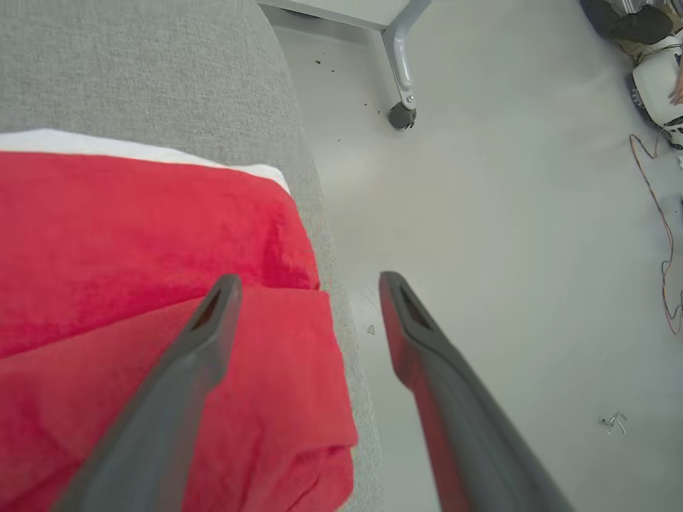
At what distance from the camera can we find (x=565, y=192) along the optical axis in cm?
130.3

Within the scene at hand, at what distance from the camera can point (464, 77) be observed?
1.13m

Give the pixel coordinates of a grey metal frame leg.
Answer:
[398, 67]

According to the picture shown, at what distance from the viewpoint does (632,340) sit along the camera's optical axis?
131.9 centimetres

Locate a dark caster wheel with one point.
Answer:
(402, 115)

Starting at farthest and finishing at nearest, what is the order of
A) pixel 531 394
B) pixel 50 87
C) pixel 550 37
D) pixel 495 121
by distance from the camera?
pixel 550 37 → pixel 495 121 → pixel 531 394 → pixel 50 87

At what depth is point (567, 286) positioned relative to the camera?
1.16m

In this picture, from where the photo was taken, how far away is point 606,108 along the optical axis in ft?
5.69

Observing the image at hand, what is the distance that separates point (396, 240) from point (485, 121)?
0.61 metres

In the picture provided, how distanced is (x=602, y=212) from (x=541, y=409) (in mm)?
872

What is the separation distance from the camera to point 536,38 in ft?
4.92

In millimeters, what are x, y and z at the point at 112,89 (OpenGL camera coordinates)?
(-116, 85, -162)

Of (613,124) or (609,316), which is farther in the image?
(613,124)

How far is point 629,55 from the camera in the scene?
2.03m

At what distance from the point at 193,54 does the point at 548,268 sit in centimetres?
117.4

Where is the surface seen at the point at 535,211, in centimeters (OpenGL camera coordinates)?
(59.5, 13.8, -116.3)

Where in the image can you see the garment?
(55, 235)

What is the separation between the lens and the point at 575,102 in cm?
155.2

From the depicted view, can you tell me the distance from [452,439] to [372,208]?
721 millimetres

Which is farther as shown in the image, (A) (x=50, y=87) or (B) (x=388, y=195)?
(B) (x=388, y=195)

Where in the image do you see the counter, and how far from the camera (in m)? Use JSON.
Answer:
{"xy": [55, 57], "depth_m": 0.146}
